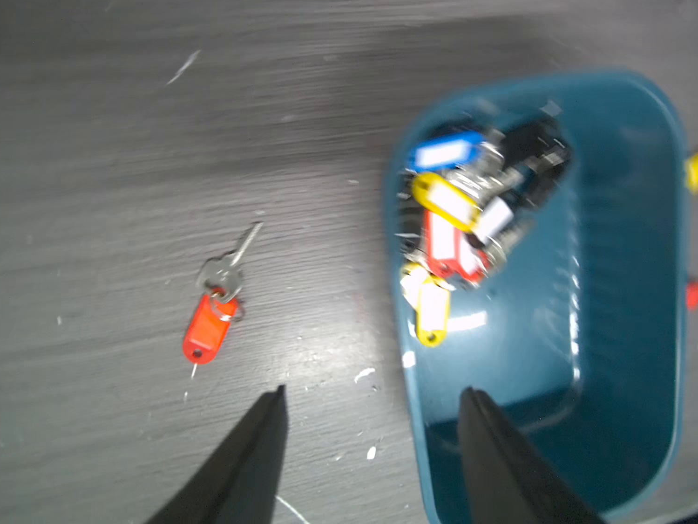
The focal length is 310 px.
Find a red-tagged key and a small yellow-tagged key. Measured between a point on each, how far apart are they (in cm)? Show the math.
Red-tagged key: pixel (211, 320), depth ≈ 19.7 cm
Small yellow-tagged key: pixel (441, 198), depth ≈ 19.6 cm
Difference across the image ≈ 16.2 cm
Depth difference = 19.7 − 19.6 = 0.1 cm
Straight-line distance = √(difference across the image² + depth difference²) = √(16.2² + 0.1²) = 16.2 cm
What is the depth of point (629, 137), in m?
0.177
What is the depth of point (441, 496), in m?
0.193
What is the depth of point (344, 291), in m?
0.212
